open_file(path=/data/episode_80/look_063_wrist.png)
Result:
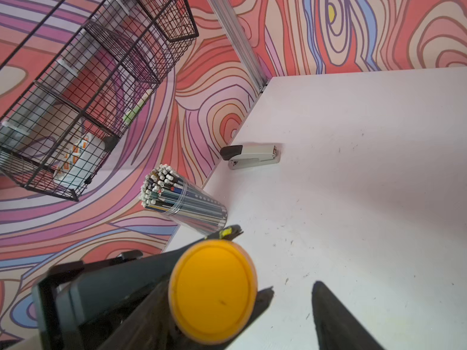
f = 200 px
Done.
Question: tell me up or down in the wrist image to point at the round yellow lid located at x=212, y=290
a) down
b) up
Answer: b

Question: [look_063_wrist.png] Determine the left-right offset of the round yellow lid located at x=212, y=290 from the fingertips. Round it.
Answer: 1 cm left

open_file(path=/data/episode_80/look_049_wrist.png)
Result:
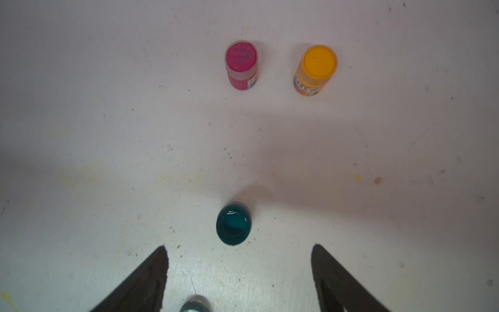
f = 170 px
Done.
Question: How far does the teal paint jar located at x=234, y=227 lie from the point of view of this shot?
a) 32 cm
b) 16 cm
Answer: b

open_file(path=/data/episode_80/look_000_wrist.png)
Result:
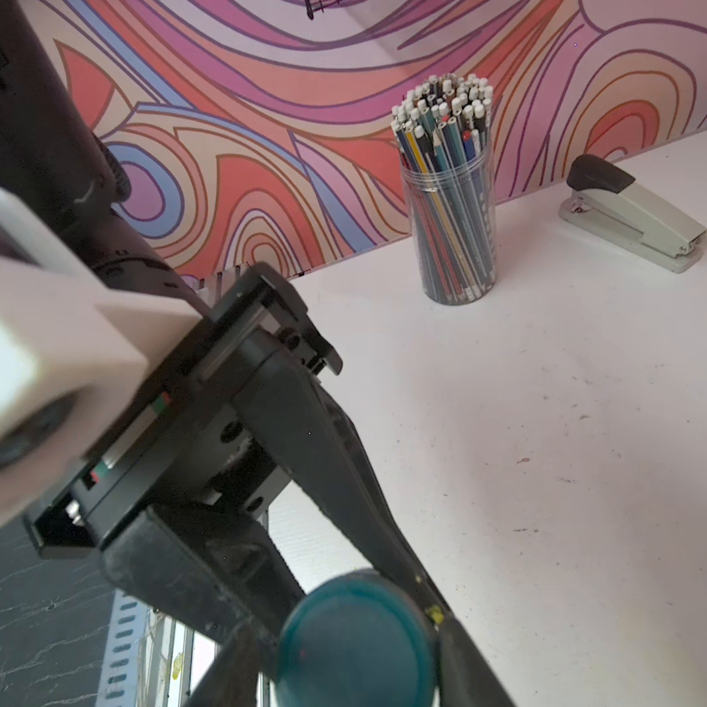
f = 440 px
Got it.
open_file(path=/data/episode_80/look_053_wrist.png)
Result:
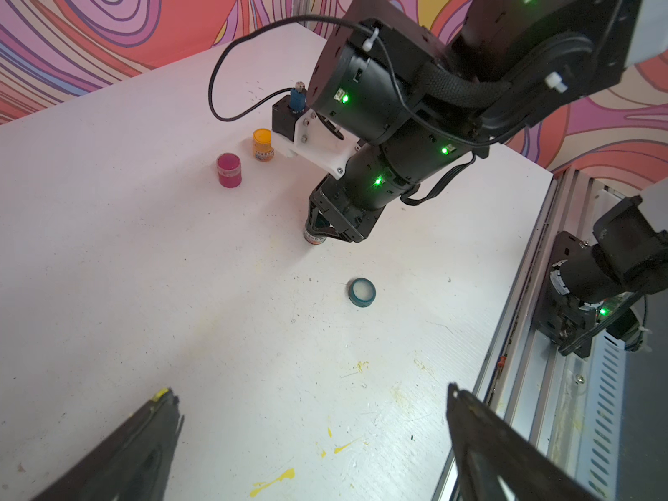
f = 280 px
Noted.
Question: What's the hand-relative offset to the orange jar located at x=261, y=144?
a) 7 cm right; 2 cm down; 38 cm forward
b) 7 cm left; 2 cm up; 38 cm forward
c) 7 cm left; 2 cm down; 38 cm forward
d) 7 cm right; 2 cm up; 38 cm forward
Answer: b

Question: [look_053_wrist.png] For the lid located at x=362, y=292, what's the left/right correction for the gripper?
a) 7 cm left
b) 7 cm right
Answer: b

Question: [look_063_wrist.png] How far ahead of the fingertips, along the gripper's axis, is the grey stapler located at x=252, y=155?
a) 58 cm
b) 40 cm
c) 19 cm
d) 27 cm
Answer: b

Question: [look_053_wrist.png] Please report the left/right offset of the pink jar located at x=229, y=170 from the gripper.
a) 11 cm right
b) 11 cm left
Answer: b

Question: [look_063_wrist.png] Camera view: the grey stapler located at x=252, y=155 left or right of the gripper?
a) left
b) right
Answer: b

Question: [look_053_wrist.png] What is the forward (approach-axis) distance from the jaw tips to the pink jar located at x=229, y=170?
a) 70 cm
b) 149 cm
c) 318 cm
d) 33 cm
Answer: d

